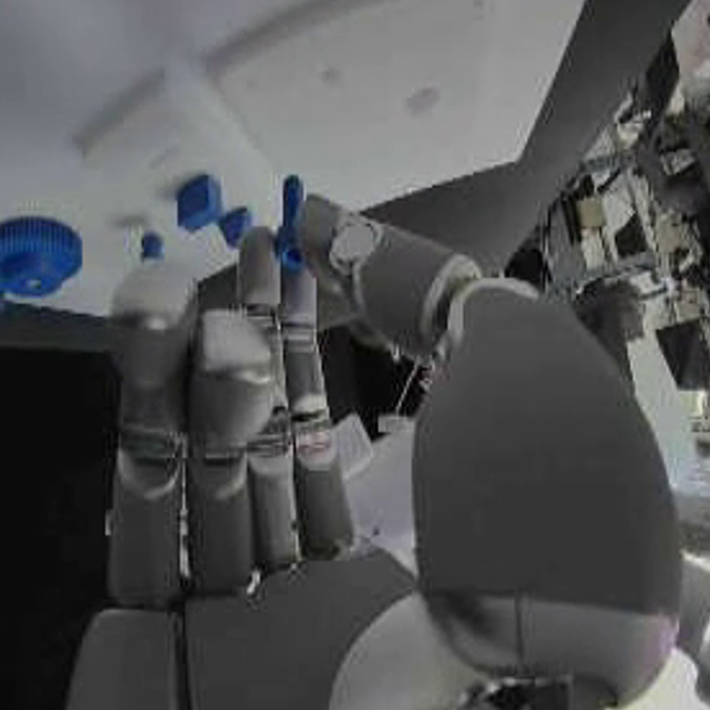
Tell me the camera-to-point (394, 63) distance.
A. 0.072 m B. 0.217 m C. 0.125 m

C.

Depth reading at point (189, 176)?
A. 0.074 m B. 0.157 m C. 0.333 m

B.

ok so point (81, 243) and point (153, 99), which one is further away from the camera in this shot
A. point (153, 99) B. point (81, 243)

B.

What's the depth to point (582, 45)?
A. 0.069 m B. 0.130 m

B.

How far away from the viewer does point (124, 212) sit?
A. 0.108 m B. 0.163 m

B.

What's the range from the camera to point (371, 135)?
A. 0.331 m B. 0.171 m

B.

